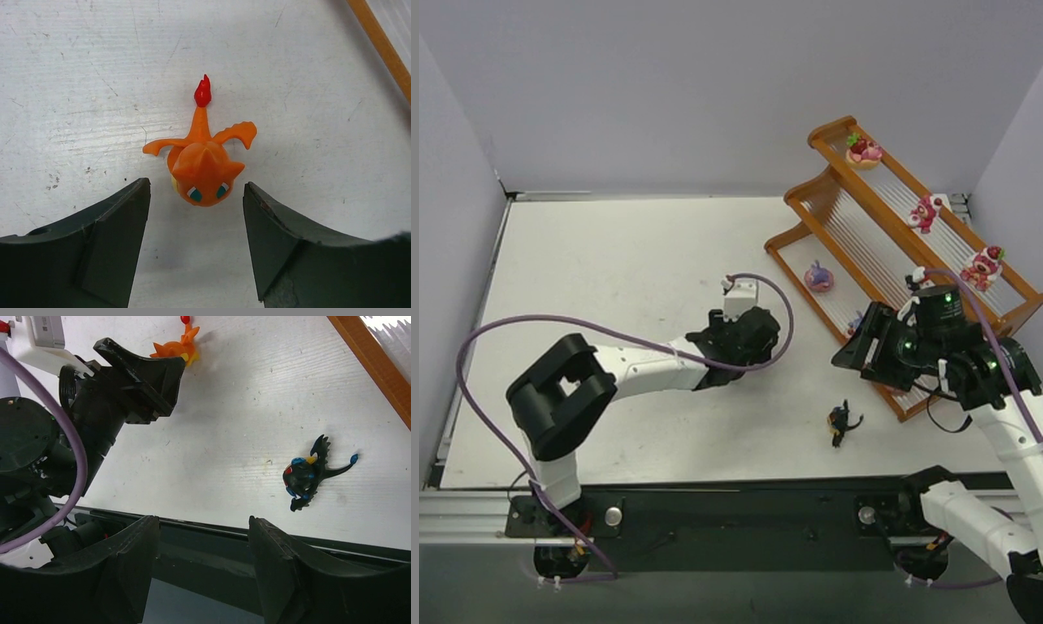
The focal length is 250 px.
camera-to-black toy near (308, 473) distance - 27.5 cm
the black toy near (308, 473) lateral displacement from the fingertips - 11.7 cm to the right
